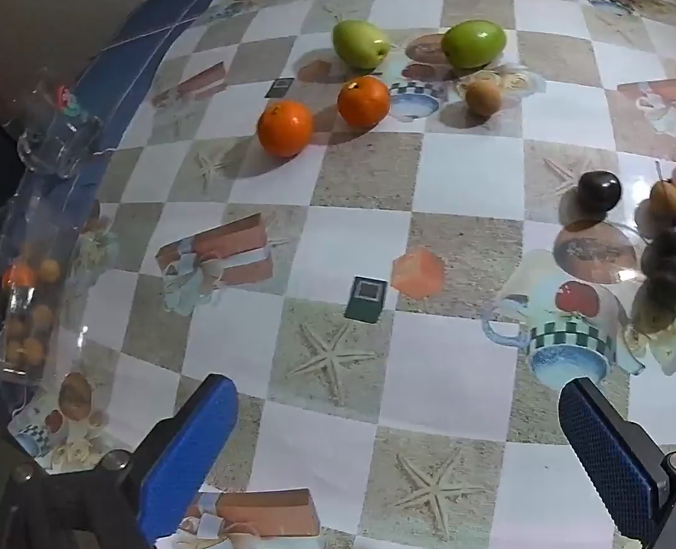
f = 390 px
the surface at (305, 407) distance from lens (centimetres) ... 20.3
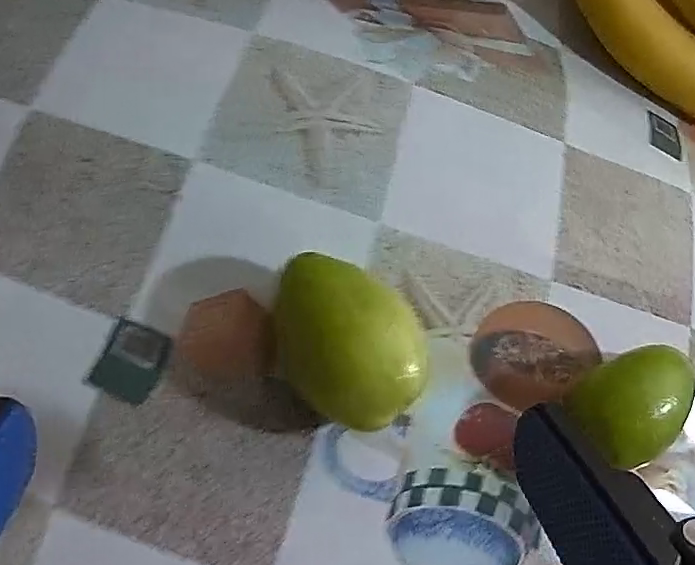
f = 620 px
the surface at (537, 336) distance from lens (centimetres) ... 20.5
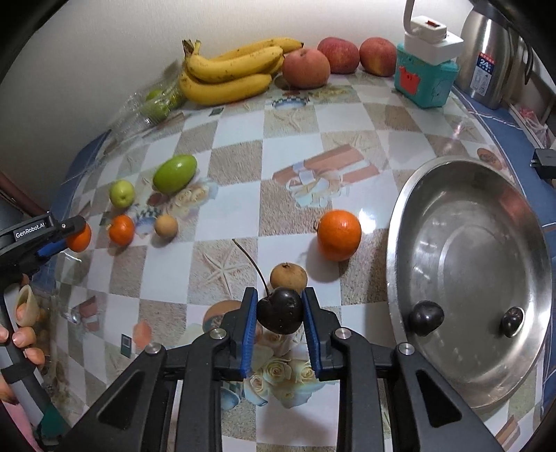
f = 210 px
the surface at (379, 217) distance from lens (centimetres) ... 16.9
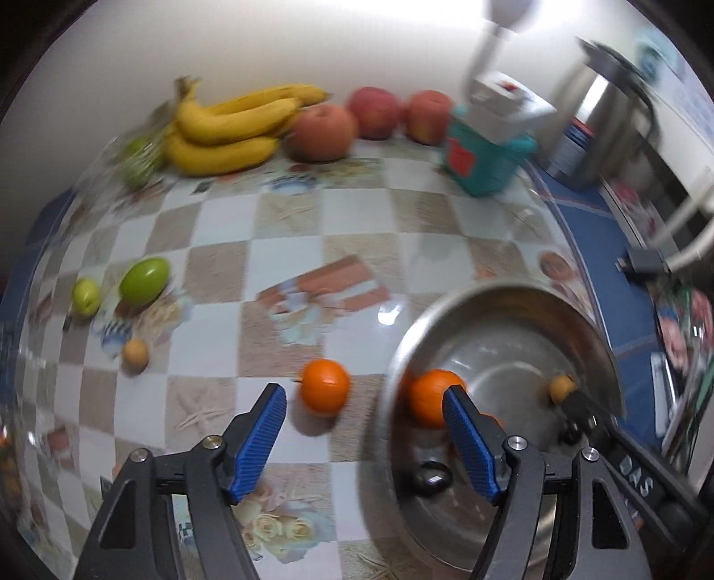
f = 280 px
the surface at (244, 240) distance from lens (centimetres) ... 22.8
